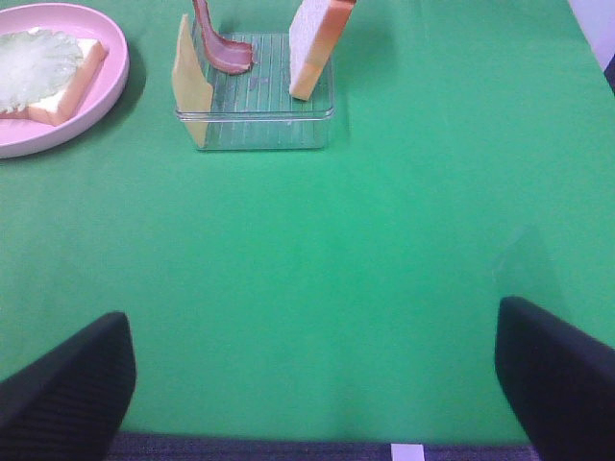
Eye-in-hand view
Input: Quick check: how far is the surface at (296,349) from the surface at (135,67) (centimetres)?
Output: 34.4 centimetres.
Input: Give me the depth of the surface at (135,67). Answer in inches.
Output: 19.8 inches.
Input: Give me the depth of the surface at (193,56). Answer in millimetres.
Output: 429 millimetres.
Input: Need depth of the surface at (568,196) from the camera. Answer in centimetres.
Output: 40.1 centimetres.
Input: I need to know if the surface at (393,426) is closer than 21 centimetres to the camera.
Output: No.
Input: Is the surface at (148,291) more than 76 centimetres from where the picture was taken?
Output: No.
